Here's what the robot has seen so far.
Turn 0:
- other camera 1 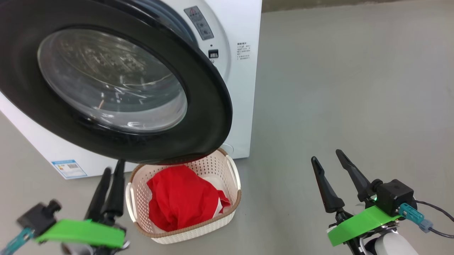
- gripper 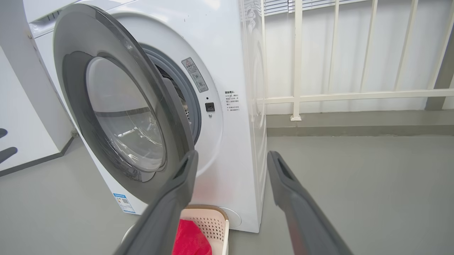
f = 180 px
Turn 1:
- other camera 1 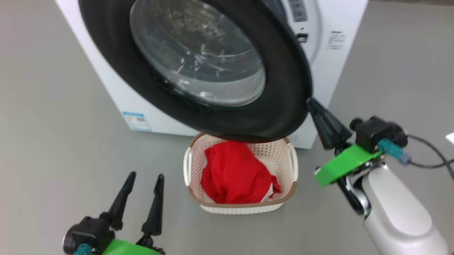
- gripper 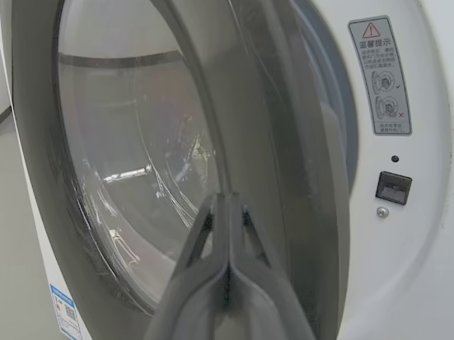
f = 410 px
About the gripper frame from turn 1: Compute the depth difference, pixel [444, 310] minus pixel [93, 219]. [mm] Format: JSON {"estimate_mm": -167}
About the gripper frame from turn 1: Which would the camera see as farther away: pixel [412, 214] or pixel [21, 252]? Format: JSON {"estimate": "pixel [21, 252]"}
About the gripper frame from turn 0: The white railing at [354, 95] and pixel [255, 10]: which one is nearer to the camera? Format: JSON {"estimate": "pixel [255, 10]"}
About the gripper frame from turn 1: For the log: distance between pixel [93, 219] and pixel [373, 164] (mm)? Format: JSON {"estimate_mm": 316}
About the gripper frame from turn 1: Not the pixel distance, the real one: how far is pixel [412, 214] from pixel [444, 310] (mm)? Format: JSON {"estimate_mm": 71}
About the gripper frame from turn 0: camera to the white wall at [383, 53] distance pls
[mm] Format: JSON {"estimate_mm": 1001}
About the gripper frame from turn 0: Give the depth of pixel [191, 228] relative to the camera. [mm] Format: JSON {"estimate_mm": 538}
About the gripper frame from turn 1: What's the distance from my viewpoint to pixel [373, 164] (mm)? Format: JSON {"estimate_mm": 310}
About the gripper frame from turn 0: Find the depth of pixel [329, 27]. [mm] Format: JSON {"estimate_mm": 1018}
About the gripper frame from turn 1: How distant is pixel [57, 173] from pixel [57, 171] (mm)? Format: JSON {"estimate_mm": 2}
